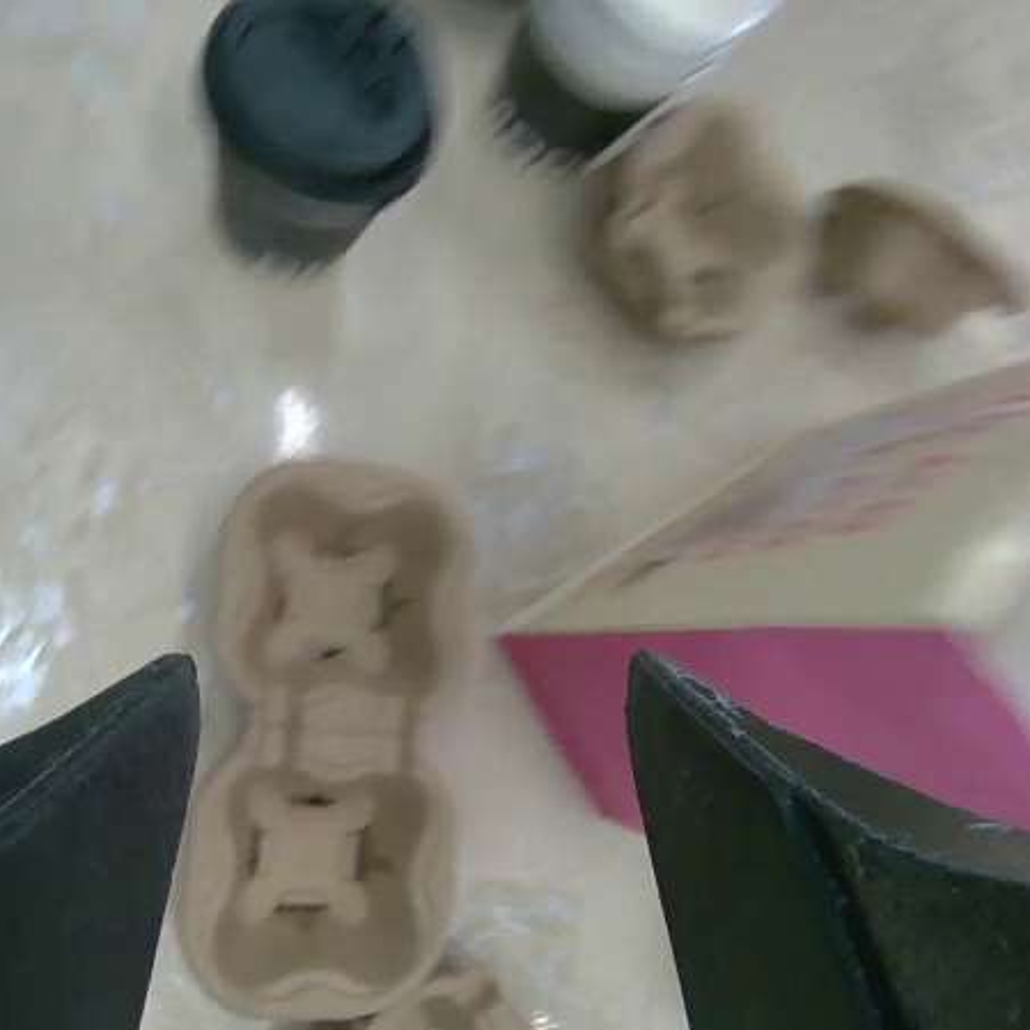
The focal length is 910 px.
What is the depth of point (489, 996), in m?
0.381
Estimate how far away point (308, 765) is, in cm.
35.5
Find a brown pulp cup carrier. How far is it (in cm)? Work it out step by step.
Pixel: (322, 847)
Endpoints: (301, 1019), (363, 465)
Span in pixels = sqrt((363 - 301)^2 + (1019 - 465)^2) = 557 px
Actual span: about 21.6 cm
Distance = focal length * actual span / span in pixels = 910 * 21.6 / 557 = 35.3 cm
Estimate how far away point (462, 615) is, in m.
0.381
